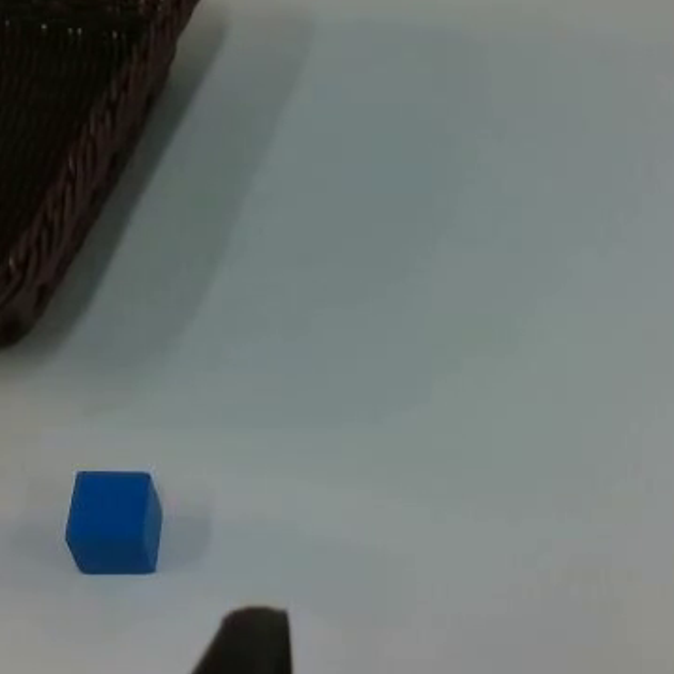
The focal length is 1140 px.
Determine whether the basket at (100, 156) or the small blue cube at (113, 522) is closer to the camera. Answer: I'd say the small blue cube.
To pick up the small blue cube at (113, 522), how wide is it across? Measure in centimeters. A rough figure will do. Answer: Just about 4 cm.
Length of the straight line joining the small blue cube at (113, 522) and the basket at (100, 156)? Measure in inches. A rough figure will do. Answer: roughly 7 in
